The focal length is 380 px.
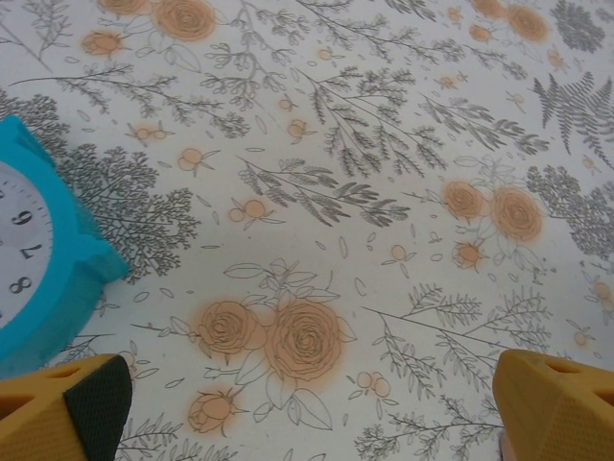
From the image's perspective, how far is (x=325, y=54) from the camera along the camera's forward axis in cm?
26.8

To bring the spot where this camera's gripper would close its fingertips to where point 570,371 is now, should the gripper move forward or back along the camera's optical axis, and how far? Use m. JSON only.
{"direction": "back", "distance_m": 0.017}

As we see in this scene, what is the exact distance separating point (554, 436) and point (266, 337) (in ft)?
0.465

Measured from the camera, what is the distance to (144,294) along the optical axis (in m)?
0.189

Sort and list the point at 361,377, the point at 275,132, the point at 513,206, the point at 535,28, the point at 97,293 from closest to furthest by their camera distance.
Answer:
the point at 97,293 < the point at 361,377 < the point at 275,132 < the point at 513,206 < the point at 535,28

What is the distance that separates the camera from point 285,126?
240mm

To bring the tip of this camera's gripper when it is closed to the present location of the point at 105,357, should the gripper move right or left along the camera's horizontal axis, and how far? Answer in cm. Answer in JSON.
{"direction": "left", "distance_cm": 4.8}

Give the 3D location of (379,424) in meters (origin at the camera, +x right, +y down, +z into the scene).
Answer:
(0.040, 0.101, 0.195)

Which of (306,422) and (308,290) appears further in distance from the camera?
(308,290)

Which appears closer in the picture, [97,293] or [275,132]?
[97,293]

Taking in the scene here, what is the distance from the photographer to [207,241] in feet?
0.673

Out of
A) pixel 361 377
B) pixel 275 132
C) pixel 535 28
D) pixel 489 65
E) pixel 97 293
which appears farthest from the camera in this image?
pixel 535 28

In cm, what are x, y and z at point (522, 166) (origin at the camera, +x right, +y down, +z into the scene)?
(16.2, -4.7, 27.7)

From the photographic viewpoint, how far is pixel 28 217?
164 mm

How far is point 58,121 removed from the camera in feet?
0.680

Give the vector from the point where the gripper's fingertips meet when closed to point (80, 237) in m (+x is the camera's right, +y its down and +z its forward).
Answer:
(-0.092, -0.032, 0.059)

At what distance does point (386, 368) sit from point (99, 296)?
0.153 meters

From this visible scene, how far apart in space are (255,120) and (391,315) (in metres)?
0.144

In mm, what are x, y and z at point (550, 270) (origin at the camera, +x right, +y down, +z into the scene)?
(167, 27, 252)

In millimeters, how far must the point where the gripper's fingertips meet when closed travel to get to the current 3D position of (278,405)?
108

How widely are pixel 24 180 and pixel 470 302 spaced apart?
242 mm

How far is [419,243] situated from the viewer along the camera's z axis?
235 millimetres

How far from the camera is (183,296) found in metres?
0.193

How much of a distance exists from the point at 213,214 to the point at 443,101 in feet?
0.624

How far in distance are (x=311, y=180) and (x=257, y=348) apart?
0.103 m

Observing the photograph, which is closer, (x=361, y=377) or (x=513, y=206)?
(x=361, y=377)

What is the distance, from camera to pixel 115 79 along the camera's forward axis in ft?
0.734
